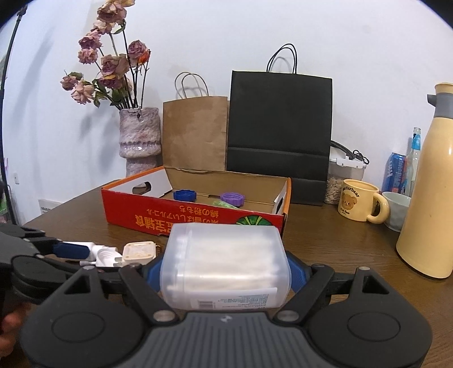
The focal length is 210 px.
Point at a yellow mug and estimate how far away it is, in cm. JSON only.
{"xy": [359, 198], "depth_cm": 40.2}
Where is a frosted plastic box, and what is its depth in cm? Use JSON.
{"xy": [214, 266], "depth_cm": 11.7}
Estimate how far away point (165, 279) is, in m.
0.108
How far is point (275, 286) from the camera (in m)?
0.112
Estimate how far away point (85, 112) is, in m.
0.678
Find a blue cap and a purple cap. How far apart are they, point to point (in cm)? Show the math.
Blue cap: at (186, 196), depth ≈ 48.0 cm
Purple cap: at (235, 198), depth ≈ 46.8 cm
Gap in the image plane ≈ 11.2 cm
Depth gap = 48.0 - 46.8 = 1.2 cm
Total distance = sqrt(gap in the image plane^2 + depth gap^2) = sqrt(11.2^2 + 1.2^2) = 11.3 cm
